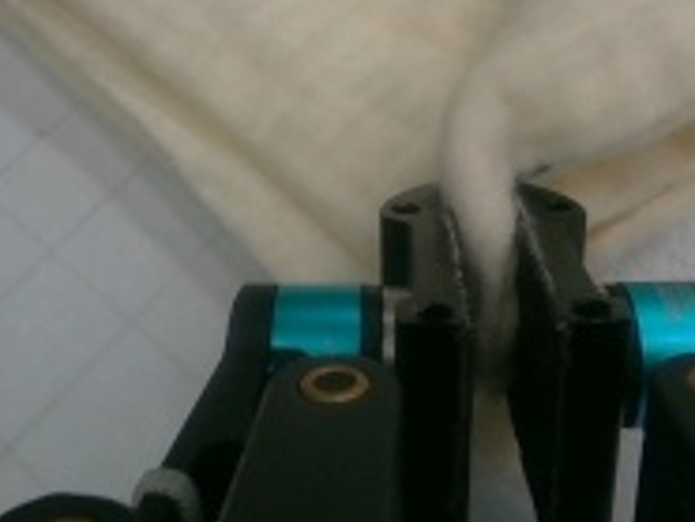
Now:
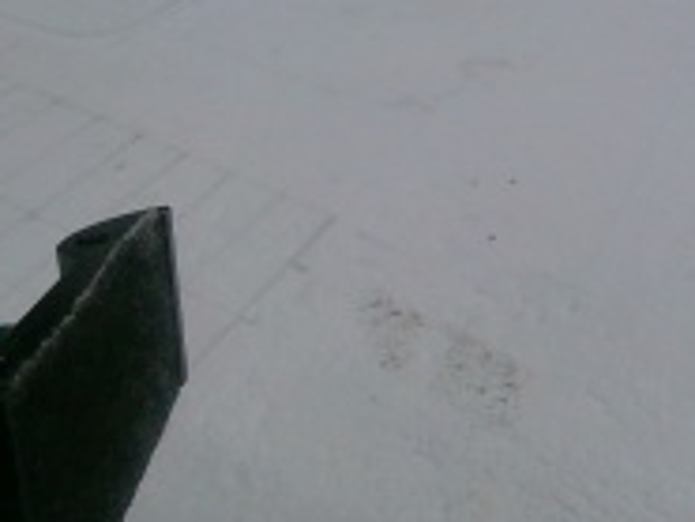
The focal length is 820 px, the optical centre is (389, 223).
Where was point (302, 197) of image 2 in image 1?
out of view
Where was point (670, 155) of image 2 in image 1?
out of view
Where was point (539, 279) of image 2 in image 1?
out of view
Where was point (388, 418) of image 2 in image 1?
out of view
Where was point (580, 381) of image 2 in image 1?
out of view
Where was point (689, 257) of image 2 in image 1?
out of view
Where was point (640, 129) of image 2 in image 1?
out of view
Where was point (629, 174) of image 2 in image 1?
out of view
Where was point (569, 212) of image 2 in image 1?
out of view
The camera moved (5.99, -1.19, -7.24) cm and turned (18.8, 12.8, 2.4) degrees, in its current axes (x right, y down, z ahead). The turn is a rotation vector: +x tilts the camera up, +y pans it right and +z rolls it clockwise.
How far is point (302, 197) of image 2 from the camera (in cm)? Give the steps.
Same point in image 1: out of view, so can't triangulate
Depth by eye ≈ 25.9 cm
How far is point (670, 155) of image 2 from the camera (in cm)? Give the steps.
Same point in image 1: out of view, so can't triangulate
Depth by eye ≈ 28.4 cm
